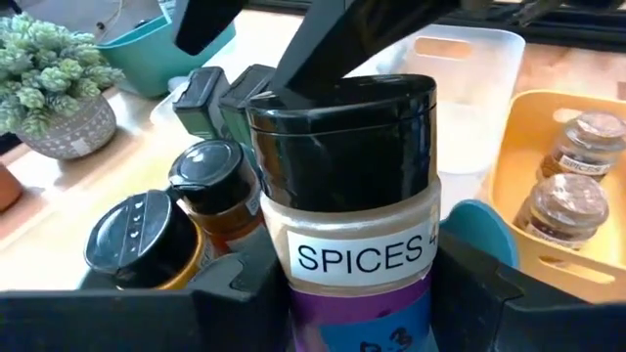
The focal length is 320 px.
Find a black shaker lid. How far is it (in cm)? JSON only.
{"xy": [359, 103], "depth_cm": 5.9}
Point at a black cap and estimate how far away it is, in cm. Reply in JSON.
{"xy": [142, 242], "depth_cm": 13.7}
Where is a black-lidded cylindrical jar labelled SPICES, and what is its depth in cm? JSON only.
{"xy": [213, 181], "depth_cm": 16.6}
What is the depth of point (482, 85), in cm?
32.0
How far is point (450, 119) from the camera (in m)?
0.34
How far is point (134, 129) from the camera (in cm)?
39.9
